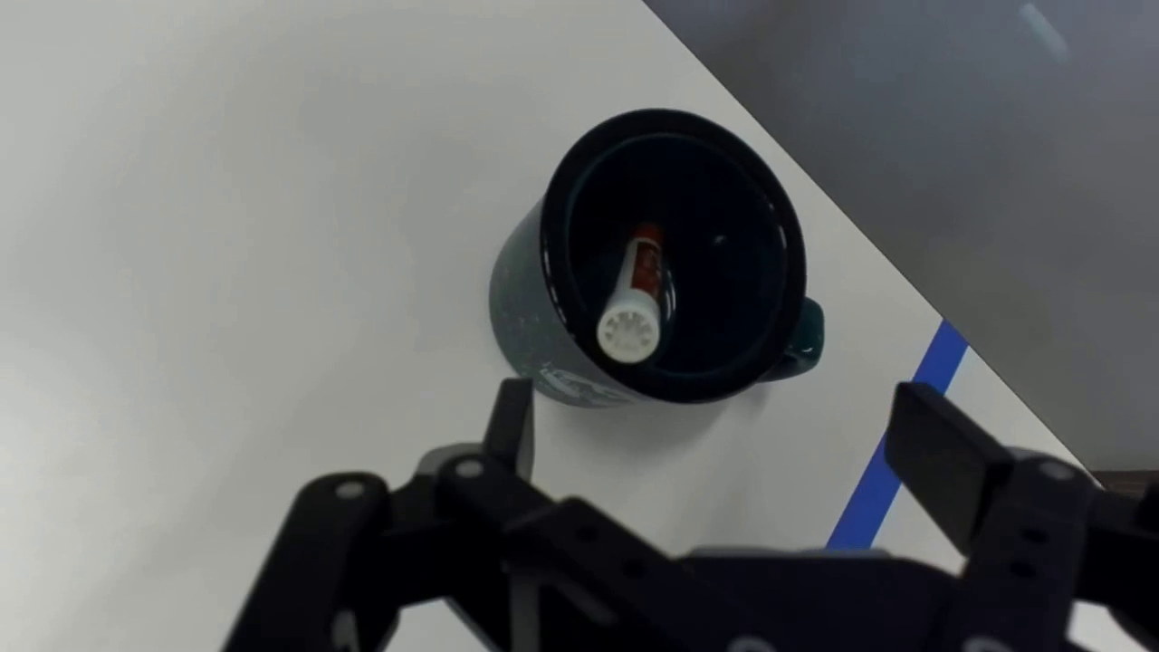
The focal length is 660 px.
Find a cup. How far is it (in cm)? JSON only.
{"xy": [657, 168], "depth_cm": 24.8}
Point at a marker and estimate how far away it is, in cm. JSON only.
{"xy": [629, 322], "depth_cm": 19.7}
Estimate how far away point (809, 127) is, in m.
1.093
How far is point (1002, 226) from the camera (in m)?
1.009
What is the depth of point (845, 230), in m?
0.375
